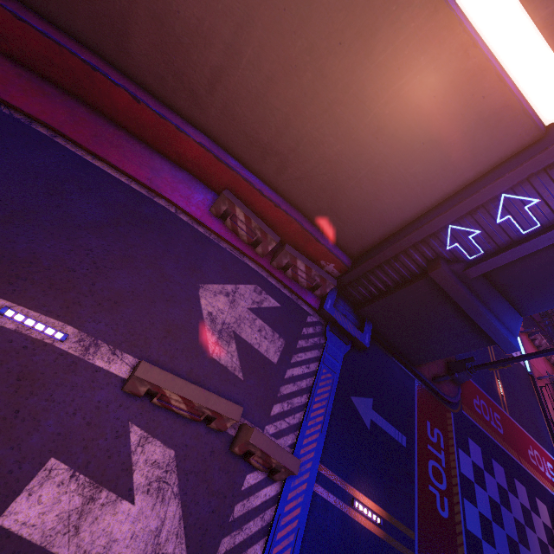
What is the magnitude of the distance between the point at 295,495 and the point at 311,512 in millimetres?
656

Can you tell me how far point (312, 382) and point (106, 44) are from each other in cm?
1167

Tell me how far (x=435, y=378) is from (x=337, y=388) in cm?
624

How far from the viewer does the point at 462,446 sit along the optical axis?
12.1 m

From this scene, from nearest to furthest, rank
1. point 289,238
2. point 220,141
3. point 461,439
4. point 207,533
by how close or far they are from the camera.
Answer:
1. point 207,533
2. point 220,141
3. point 289,238
4. point 461,439

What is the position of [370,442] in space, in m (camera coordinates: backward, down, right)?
(-9.14, 5.47, 3.07)

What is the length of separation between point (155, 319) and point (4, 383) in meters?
2.82

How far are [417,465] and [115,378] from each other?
412 inches

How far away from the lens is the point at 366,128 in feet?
26.4

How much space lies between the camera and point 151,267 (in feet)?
24.7

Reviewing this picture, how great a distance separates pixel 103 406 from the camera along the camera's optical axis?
18.2 ft

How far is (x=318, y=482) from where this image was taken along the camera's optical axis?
745 cm

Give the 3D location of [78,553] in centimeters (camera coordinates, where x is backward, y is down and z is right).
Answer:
(-449, 449, -322)

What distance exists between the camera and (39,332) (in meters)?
5.50

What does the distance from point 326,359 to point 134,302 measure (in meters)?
6.36

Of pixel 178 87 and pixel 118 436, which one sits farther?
pixel 178 87

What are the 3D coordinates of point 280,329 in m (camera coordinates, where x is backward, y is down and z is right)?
(-9.17, 1.73, 0.13)

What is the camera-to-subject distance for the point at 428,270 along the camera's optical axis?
9094 mm

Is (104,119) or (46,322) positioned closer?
(46,322)

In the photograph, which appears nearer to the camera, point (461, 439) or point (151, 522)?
point (151, 522)

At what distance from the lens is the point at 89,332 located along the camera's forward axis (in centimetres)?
599

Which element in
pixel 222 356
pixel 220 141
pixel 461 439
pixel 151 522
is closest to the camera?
pixel 151 522

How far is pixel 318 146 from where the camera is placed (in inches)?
343
